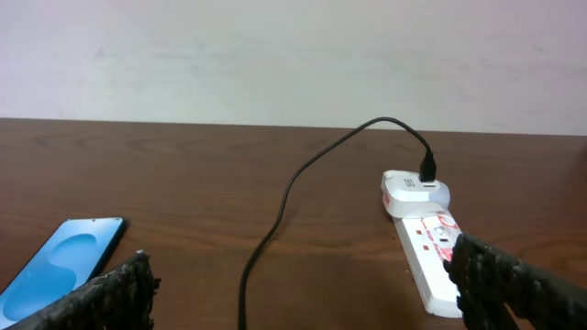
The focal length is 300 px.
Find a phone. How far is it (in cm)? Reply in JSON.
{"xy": [70, 259], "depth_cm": 30.8}
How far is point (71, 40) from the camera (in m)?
0.58
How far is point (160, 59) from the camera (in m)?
0.58
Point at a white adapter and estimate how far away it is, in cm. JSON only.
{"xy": [416, 200], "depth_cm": 32.3}
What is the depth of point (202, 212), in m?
0.39
